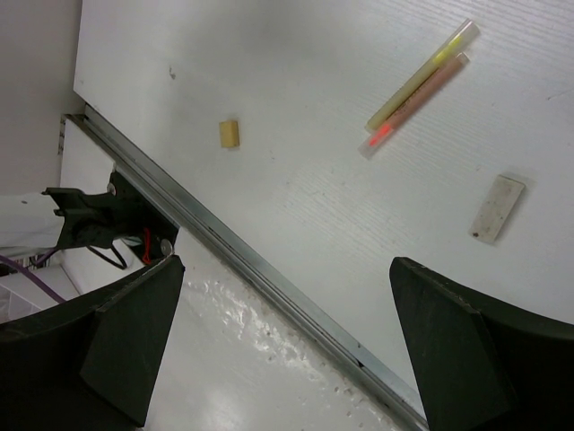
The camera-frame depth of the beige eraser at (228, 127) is 441 mm.
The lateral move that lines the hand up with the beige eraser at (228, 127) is 71 mm to the left.
